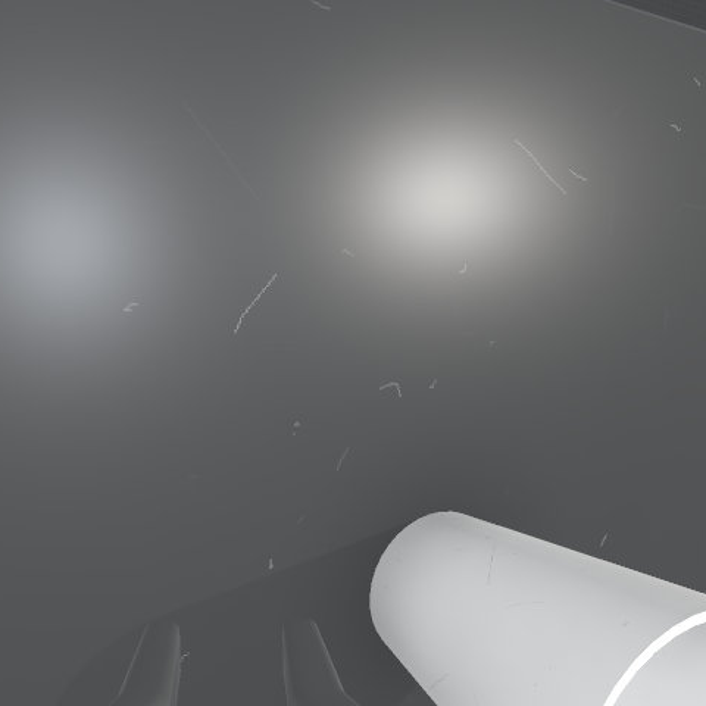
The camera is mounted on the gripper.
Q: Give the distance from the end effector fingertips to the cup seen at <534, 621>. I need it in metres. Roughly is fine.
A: Around 0.11 m to the cup seen at <534, 621>.
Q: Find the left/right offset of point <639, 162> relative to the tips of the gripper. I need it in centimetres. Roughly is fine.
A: That's 16 cm right.
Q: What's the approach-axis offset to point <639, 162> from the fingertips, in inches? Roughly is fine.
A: 7 in from the fingertips.
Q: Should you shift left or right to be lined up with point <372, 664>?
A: Going by the photo, right.
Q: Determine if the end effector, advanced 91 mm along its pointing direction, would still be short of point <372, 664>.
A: yep
